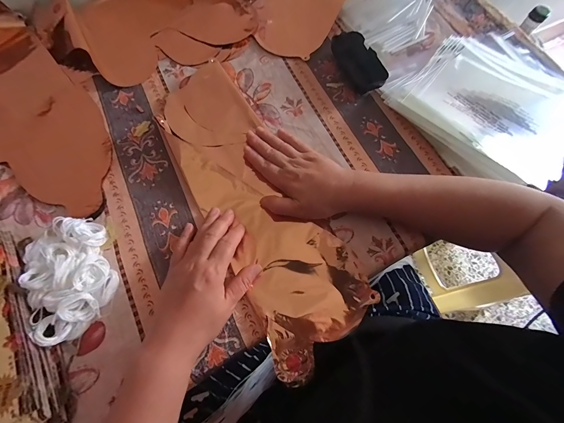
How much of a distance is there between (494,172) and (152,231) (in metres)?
0.433

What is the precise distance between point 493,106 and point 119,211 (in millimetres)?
535

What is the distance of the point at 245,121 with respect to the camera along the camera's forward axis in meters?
0.380

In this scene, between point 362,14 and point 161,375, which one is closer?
point 161,375

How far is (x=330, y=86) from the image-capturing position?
1.353 ft

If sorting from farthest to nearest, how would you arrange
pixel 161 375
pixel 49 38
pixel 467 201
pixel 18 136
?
1. pixel 49 38
2. pixel 18 136
3. pixel 467 201
4. pixel 161 375

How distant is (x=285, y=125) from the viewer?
0.386 m

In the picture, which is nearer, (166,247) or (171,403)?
(171,403)

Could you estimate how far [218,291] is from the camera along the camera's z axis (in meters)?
0.268

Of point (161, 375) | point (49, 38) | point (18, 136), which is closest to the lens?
point (161, 375)

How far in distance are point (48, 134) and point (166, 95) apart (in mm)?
165

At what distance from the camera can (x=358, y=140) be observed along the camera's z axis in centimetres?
38.3

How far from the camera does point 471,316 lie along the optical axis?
0.983 meters

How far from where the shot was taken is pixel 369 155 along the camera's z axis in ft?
1.236

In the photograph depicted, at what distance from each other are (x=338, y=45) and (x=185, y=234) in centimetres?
37.6

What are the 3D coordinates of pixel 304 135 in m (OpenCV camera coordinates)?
(0.032, -0.110, 0.382)

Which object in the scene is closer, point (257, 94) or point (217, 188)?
point (217, 188)

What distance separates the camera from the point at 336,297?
0.988 feet

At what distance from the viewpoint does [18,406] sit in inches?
8.91

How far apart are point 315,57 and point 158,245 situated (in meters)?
0.375

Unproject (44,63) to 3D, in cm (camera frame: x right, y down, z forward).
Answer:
(-35.6, -22.1, 39.9)

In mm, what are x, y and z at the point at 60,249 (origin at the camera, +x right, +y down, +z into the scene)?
(-241, 41, 290)

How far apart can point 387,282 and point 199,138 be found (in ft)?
1.346
